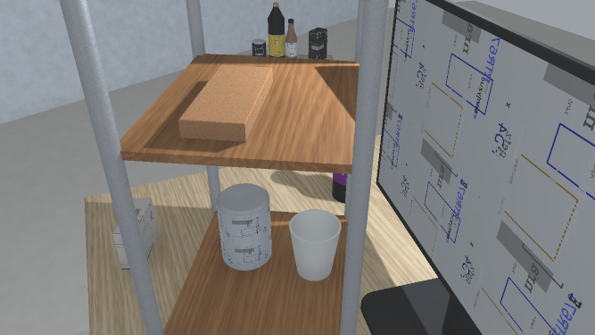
Is the can at (244, 226) set back farther from the camera than point (483, 292)? Answer yes or no.
=> yes
Is the cup at (316, 253) set back farther from the camera than the box at (227, 104)? Answer yes or no.
=> yes
Is point (406, 10) set back farther from the camera than point (214, 301)? Answer yes or no.
=> no
